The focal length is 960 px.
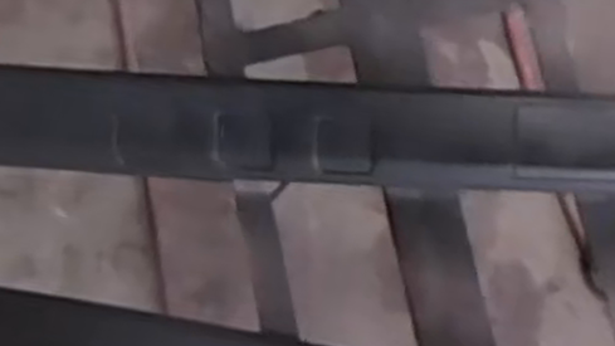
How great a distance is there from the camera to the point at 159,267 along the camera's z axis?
1171mm

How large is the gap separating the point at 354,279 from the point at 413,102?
18.94 inches

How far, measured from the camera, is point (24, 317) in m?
0.672

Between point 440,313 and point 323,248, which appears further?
point 323,248

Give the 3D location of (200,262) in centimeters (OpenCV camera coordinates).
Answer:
(-12.9, 10.8, 117.8)

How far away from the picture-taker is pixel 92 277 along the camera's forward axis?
115.4 cm

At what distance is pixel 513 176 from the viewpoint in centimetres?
67.0

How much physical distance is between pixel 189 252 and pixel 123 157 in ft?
1.716

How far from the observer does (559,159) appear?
2.198 feet

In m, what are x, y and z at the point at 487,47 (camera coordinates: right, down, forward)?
(0.134, -0.094, 0.707)

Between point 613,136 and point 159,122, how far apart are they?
0.321 meters

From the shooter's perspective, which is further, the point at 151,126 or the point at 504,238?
the point at 504,238

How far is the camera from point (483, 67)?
27.76 inches

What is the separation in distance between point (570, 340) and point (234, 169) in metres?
0.606

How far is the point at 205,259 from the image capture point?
1.178m

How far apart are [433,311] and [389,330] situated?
0.466 m

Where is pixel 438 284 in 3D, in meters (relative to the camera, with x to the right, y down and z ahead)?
(0.092, 0.078, 0.672)

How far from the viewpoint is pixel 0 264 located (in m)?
1.154

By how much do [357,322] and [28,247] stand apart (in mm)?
403

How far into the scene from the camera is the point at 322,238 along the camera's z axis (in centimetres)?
112.4

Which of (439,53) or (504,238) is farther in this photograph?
(504,238)
